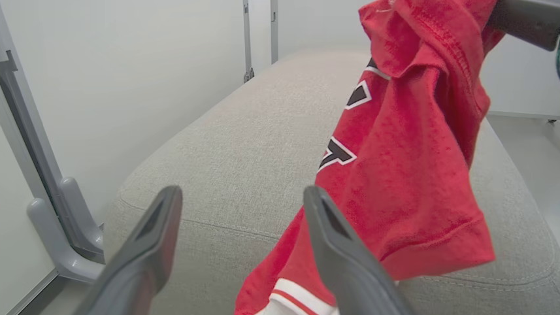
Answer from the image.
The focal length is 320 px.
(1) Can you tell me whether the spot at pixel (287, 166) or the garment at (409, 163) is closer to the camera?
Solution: The garment at (409, 163).
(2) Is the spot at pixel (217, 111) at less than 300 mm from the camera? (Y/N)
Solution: N.
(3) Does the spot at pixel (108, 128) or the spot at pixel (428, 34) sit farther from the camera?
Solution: The spot at pixel (108, 128).
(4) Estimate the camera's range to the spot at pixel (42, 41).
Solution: Roughly 537 mm.
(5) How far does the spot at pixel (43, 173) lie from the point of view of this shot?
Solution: Roughly 572 mm.
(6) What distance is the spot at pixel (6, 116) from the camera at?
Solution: Roughly 491 mm.
